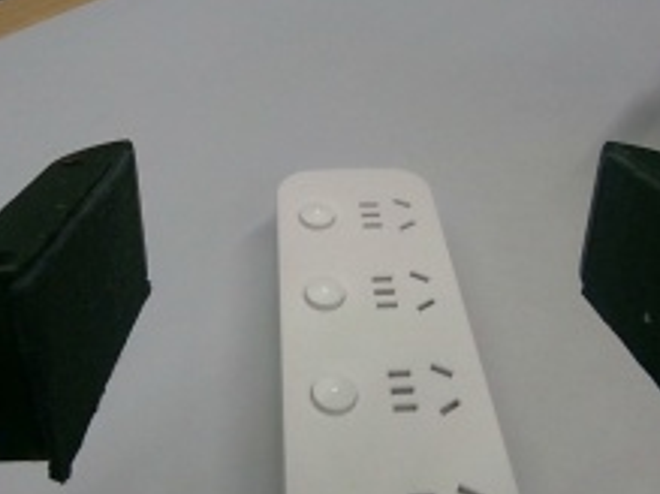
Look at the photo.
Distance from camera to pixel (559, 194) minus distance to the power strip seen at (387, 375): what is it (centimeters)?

~11.6 cm

